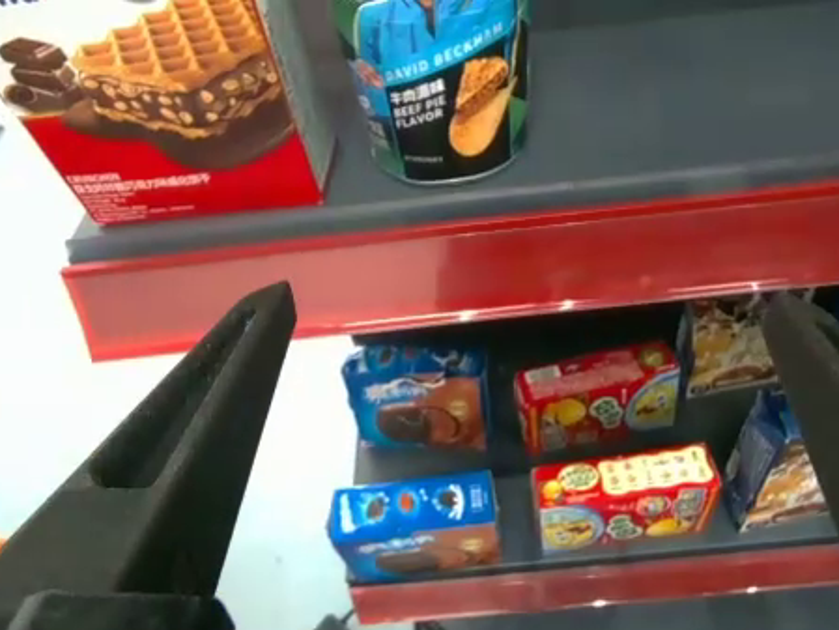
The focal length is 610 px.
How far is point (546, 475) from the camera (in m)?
0.506
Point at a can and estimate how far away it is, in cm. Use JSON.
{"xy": [436, 53], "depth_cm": 20.9}
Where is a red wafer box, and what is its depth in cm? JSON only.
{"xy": [157, 92], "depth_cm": 20.7}
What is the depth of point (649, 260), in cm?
24.0
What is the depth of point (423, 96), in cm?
22.0
